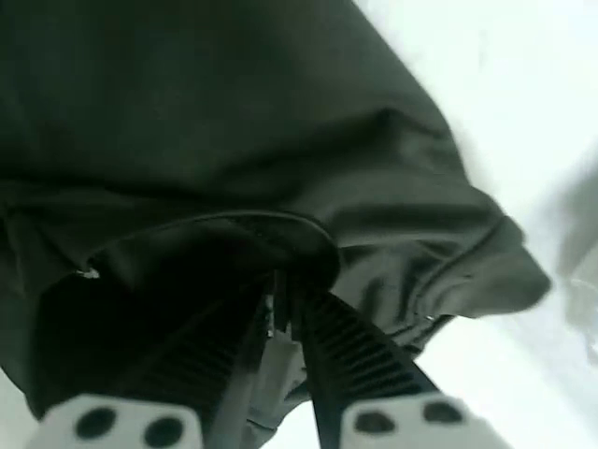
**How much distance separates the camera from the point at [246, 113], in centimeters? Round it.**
13 centimeters

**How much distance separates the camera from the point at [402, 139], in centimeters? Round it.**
14 centimeters

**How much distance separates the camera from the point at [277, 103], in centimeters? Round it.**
13 centimeters

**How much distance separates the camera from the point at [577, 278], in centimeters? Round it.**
16 centimeters

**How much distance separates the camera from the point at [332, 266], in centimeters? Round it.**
14 centimeters

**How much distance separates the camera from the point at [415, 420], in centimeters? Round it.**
7 centimeters

